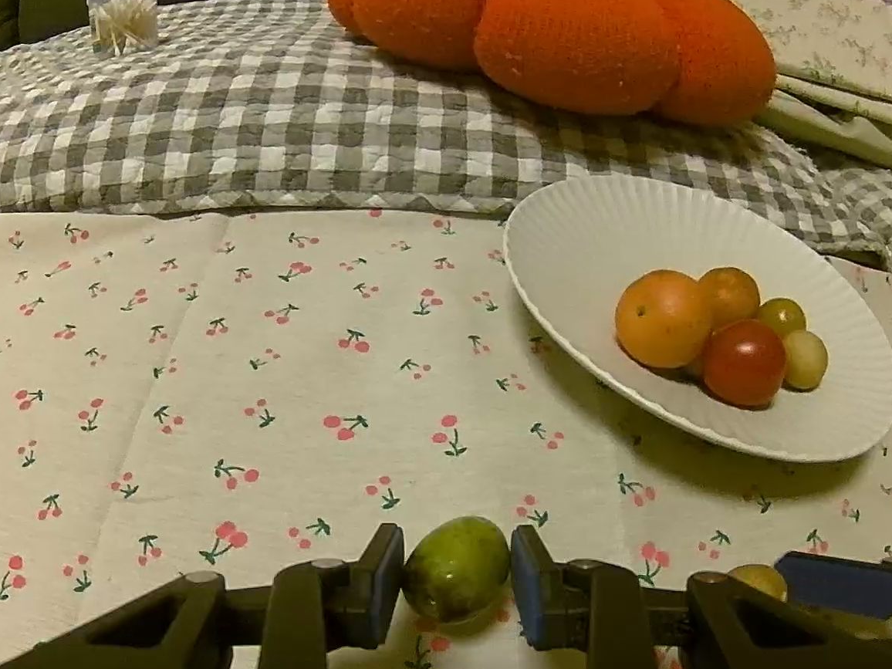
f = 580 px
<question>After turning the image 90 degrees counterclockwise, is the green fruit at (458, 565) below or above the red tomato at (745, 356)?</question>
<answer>Below.</answer>
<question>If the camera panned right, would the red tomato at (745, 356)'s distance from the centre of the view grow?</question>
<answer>No.</answer>
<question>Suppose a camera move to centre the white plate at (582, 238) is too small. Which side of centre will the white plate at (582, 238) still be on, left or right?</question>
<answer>Right.</answer>
